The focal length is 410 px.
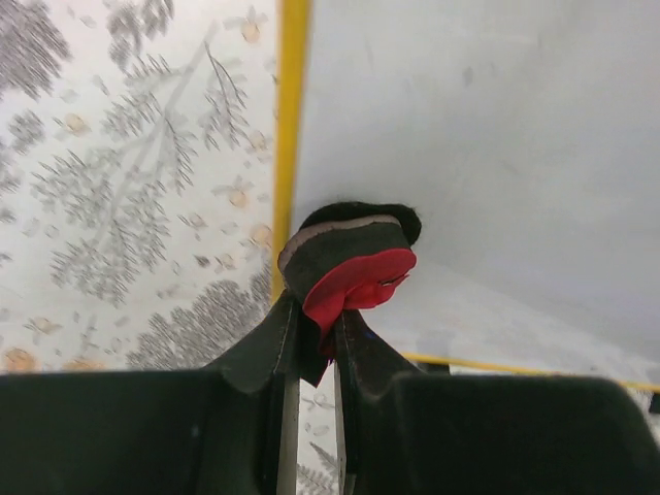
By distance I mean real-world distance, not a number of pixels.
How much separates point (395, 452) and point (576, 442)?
17 millimetres

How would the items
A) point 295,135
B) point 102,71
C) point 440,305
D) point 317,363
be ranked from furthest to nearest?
point 102,71
point 440,305
point 317,363
point 295,135

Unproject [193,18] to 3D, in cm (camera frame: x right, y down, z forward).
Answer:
(-6.8, -12.4, 21.3)

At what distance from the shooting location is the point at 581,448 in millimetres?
30

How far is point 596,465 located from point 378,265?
0.274ft

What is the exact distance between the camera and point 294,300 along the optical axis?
4.96 inches

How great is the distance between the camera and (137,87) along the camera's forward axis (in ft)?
0.713

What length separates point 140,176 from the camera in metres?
0.224

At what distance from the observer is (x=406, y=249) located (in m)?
0.112

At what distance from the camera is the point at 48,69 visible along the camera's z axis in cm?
21.5

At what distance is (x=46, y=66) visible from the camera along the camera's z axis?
215 mm

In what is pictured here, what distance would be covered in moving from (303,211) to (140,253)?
14.4 cm

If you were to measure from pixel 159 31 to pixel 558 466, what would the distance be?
0.821ft

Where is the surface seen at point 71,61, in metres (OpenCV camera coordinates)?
(-0.135, -0.102, 0.215)

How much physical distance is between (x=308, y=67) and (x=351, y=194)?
0.127 feet

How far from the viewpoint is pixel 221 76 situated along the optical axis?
8.56 inches

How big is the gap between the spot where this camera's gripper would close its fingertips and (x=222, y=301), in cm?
10.3

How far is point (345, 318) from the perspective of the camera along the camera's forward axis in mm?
112

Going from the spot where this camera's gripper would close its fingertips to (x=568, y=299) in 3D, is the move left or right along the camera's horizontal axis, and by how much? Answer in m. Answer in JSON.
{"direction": "right", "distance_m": 0.112}

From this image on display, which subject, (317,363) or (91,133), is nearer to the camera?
(317,363)

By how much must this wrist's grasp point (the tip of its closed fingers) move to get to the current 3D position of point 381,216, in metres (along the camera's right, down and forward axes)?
(0.018, -0.028, -0.032)

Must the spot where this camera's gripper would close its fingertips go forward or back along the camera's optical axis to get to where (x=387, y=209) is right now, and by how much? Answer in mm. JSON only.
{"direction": "back", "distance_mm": 26}

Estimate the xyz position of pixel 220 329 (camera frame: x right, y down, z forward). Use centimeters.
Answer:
(-6.0, 4.6, 23.7)

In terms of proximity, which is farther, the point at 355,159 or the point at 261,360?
the point at 355,159

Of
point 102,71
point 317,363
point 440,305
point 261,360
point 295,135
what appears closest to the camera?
point 261,360

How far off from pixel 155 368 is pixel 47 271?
0.273 ft

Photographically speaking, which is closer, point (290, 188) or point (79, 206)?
point (290, 188)
